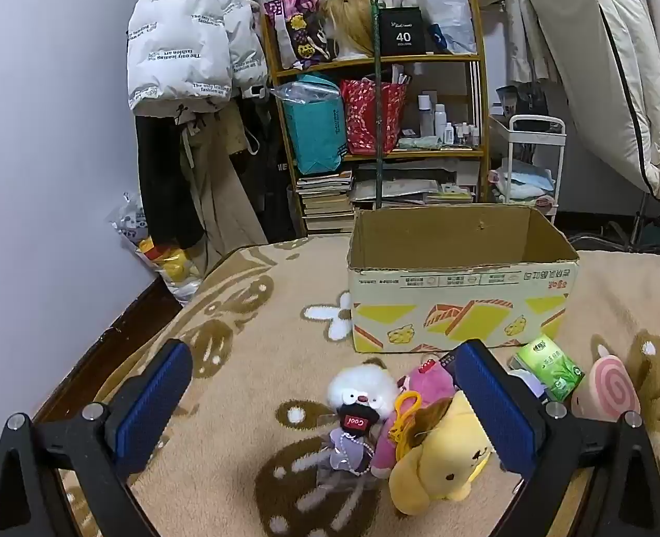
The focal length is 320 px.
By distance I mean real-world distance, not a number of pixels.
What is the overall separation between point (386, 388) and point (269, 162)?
1058 millimetres

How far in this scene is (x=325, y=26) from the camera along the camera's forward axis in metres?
0.855

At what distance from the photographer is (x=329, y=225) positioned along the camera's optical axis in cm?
116.8

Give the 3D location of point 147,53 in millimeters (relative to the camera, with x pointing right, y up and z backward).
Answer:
(-445, 515, -552)

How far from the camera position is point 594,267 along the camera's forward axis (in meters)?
0.398

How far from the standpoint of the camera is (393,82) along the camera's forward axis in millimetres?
866

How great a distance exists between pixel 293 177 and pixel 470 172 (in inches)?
24.97

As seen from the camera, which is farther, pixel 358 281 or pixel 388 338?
pixel 388 338

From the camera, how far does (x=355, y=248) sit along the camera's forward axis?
0.349 metres

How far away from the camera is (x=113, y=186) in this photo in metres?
0.939

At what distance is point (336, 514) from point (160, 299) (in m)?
1.238

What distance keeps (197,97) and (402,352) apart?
28.58 inches

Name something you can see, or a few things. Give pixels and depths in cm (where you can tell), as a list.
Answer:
- pink plush (419, 381): 26.4 cm
- open cardboard box (459, 301): 28.9 cm
- yellow dog plush (438, 468): 18.3 cm
- green tissue pack (549, 366): 25.3 cm
- white fluffy doll (359, 400): 25.4 cm
- pink swirl cushion (607, 391)

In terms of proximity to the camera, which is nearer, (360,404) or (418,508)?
(418,508)

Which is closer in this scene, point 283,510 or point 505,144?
point 283,510

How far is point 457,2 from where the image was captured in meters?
0.675

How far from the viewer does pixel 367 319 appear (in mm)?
317

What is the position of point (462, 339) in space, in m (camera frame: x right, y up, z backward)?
(0.142, -0.077, -0.317)
